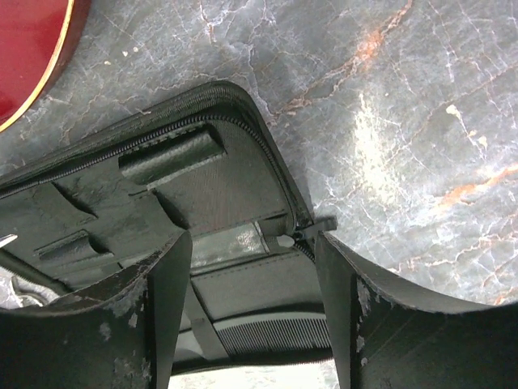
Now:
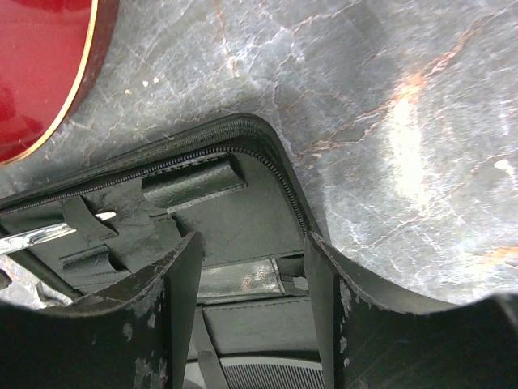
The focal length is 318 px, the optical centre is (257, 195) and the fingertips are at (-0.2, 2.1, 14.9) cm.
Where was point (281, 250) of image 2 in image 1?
[263, 212]
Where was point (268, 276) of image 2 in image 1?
[252, 239]
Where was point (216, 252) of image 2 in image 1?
[200, 222]
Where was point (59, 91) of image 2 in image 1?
[36, 67]
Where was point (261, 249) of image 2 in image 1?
[244, 213]
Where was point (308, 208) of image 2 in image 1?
[286, 168]
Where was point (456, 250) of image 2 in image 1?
[420, 193]
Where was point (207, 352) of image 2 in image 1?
[200, 320]
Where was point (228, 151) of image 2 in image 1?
[206, 121]
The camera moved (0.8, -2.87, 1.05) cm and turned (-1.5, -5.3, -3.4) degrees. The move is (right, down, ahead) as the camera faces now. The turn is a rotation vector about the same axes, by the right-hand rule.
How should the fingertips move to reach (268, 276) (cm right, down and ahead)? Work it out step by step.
In image 1: (252, 239)
Lens distortion: small
Corrected for the turn = (252, 239) rotated by (1.5, 5.3, 3.4) degrees = (279, 231)
Disparity in y = 231 - 276 = -45 px
Pixels from centre = 231 - 195 = 36 px
Depth = (focal length × move down - pixels from centre × move ahead) / disparity = (318 × (-2.87) - 36 × 1.05) / (-45) = (-912.66 - 37.8) / (-45) = -950.46 / (-45) = 21.1 cm
Right of the camera = (x - centre x) × depth / focal length = (268 - 257) × 21.1 / 318 = 0.7 cm
Down from the camera = (y - centre y) × depth / focal length = (276 - 195) × 21.1 / 318 = 5.4 cm
From the fingertips = (right, down, depth) - fingertips = (0.7, 5.4, 21.1) - (-0.2, 2.1, 14.9) = (0.9, 3.3, 6.2) cm
Between the fingers? no
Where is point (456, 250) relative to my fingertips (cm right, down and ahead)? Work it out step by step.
In image 1: (420, 193)
Lens distortion: small
Corrected for the turn = (420, 193) rotated by (1.5, 5.3, 3.4) degrees = (459, 195)
Disparity in y = 195 - 250 = -55 px
Pixels from centre = 195 - 195 = 0 px
Depth = (focal length × move down - pixels from centre × move ahead) / disparity = (318 × (-2.87) - 0 × 1.05) / (-55) = (-912.66 - 0) / (-55) = -912.66 / (-55) = 16.6 cm
Right of the camera ≈ 10.6 cm
Down from the camera ≈ 2.9 cm
From the fingertips = (right, down, depth) - fingertips = (10.6, 2.9, 16.6) - (-0.2, 2.1, 14.9) = (10.8, 0.8, 1.7) cm
Between the fingers? no
